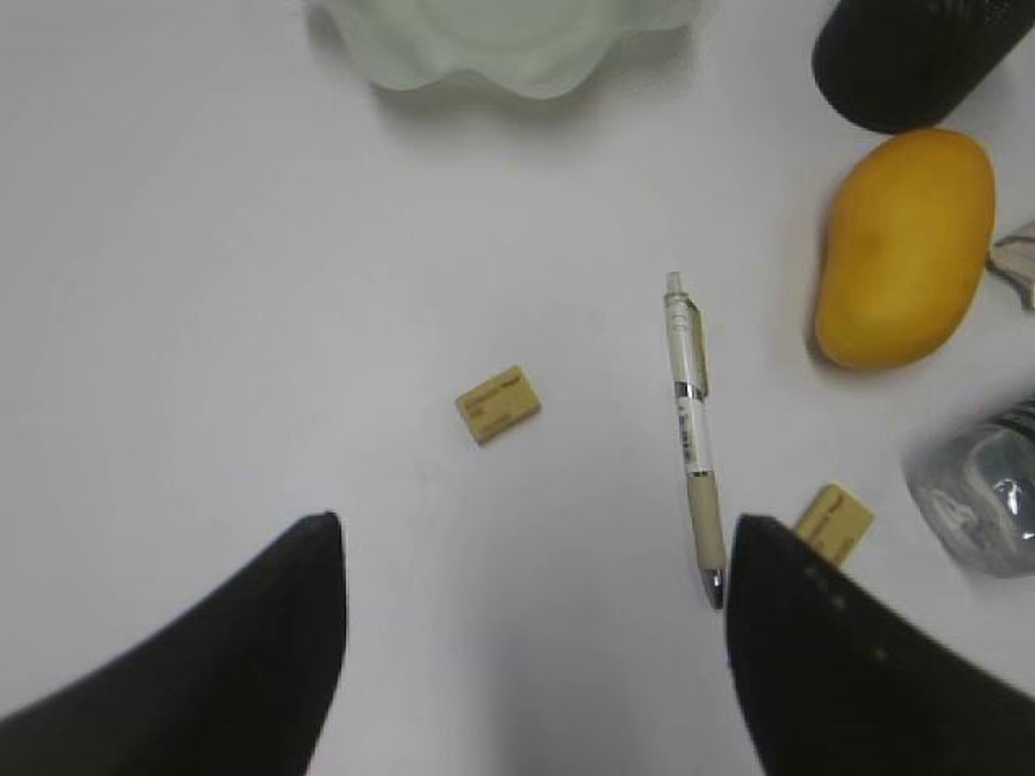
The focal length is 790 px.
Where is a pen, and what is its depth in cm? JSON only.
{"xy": [689, 430], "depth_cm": 33.9}
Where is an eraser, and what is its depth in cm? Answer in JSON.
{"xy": [498, 403], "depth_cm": 33.7}
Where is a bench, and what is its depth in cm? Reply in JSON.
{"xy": [194, 291], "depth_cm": 35.9}
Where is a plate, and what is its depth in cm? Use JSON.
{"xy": [502, 42], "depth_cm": 39.5}
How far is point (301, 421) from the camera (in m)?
0.343
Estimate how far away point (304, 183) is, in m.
0.377
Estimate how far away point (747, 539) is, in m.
0.109
